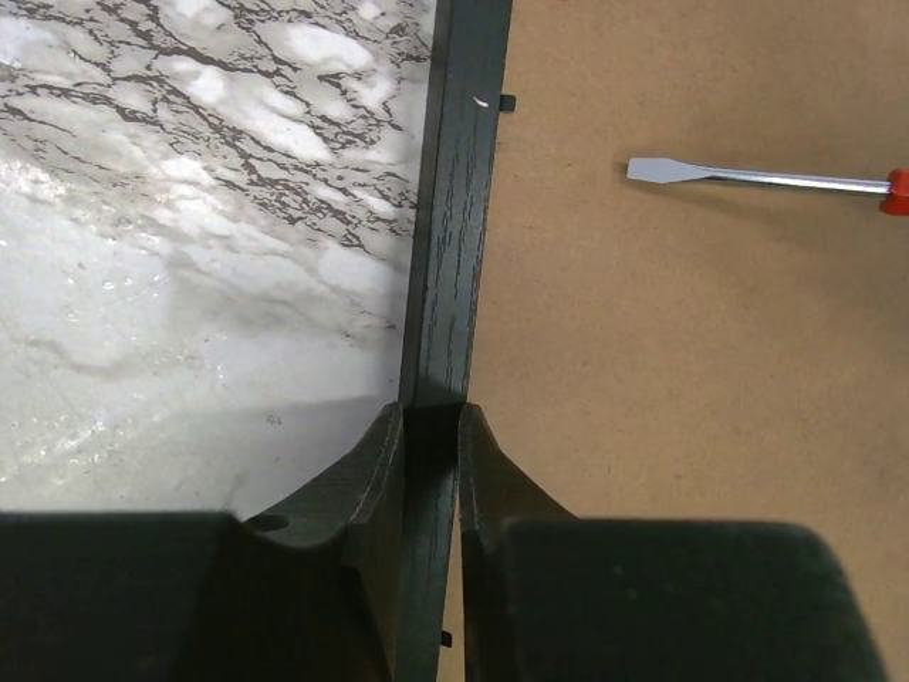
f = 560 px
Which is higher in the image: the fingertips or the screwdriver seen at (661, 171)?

the screwdriver seen at (661, 171)

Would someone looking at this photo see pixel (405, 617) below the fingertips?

yes

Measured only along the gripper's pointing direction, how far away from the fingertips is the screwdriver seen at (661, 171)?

2.4 inches

